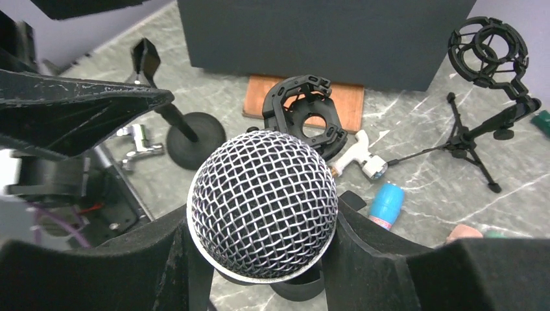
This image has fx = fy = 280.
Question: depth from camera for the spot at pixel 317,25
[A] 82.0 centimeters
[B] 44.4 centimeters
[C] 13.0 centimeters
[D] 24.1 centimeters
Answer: B

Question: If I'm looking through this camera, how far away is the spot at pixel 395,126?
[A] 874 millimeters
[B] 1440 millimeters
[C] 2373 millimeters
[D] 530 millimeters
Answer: D

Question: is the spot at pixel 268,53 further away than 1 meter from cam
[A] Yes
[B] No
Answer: B

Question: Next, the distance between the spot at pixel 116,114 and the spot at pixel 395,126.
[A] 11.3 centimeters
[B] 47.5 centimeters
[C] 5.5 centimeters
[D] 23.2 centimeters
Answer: B

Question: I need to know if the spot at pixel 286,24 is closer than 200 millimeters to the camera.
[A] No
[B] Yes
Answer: A

